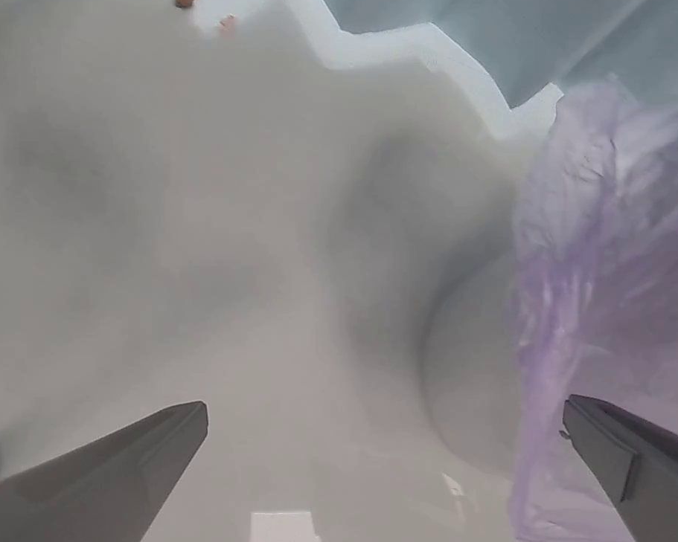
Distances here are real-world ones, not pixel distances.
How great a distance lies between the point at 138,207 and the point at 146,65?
14.3 centimetres

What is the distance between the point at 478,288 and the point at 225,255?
0.216 metres

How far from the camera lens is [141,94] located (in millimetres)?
291

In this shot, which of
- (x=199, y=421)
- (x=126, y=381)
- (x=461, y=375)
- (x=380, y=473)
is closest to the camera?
(x=199, y=421)

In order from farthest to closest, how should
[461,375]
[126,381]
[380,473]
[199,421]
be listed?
[461,375] → [380,473] → [126,381] → [199,421]

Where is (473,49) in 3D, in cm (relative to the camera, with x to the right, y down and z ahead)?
(16.2, -26.9, 40.3)

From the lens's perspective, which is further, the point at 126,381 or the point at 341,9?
the point at 341,9

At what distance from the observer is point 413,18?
0.383m

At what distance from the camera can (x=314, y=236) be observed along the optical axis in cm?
30.7

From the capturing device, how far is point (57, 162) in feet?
0.828

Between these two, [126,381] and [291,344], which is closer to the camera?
[126,381]

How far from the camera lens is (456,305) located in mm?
325

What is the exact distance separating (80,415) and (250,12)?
1.307ft

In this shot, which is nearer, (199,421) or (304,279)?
(199,421)

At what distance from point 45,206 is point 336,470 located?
275mm

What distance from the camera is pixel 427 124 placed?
1.274 feet

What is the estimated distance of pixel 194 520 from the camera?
0.708 feet

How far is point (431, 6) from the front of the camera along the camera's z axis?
1.233 ft

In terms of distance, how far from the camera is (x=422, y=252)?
0.336 metres

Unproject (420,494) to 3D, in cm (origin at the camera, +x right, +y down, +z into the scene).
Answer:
(5.8, 16.9, 26.8)

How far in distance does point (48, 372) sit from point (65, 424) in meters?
0.034

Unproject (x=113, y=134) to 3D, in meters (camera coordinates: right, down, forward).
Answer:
(-0.183, -0.103, 0.274)

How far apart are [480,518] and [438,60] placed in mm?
495
